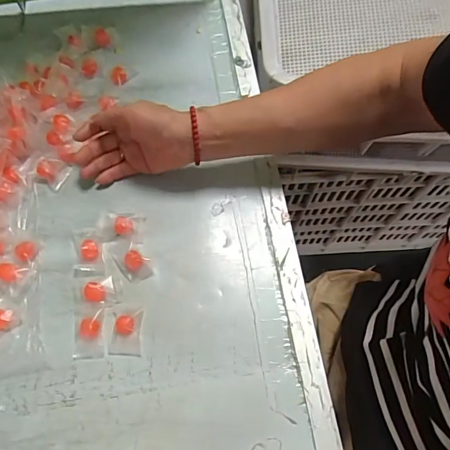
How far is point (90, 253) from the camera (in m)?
0.405
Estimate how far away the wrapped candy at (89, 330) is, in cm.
38.4
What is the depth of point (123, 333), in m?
0.382
